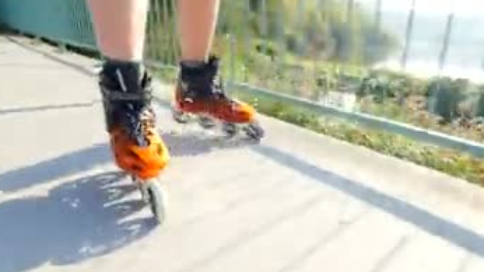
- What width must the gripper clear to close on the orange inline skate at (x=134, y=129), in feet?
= 0.3
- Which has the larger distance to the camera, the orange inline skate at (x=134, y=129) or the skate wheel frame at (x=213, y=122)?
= skate wheel frame
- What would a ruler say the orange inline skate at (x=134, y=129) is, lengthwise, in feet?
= 1.1
